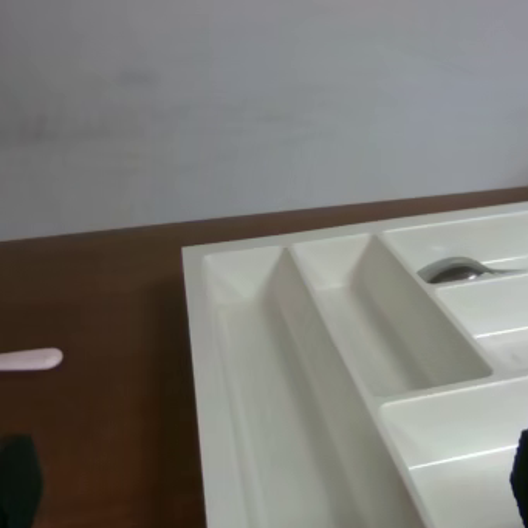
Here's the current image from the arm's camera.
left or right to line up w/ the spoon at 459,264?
Right
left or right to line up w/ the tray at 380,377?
Right
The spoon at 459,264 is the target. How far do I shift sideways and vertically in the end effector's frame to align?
Right by 16.6 centimetres, down by 12.1 centimetres
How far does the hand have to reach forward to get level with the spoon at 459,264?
35.7 centimetres
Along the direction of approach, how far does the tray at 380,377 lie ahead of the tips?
22.3 centimetres
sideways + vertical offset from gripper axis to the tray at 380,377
Right by 7.1 centimetres, down by 14.9 centimetres
